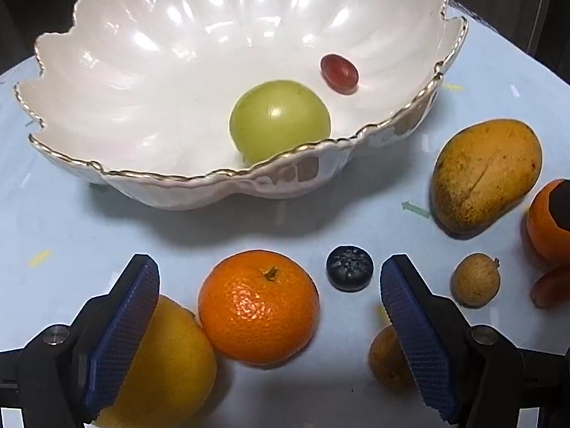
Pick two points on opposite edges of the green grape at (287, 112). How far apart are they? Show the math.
Physical size ≈ 4.6 cm
Opposite edges: (230, 133), (321, 101)
Size in the image = √((321 - 230)² + (133 - 101)²) = 96 px
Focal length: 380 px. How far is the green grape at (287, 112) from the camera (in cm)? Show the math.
Depth = focal length × physical size / size in the image = 380 × 4.6 / 96 = 18.2 cm
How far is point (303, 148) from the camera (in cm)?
12.7
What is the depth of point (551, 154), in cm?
19.4
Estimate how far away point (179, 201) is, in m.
0.154
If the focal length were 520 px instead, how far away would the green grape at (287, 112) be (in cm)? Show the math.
Depth = focal length × physical size / size in the image = 520 × 4.6 / 96 = 24.9 cm
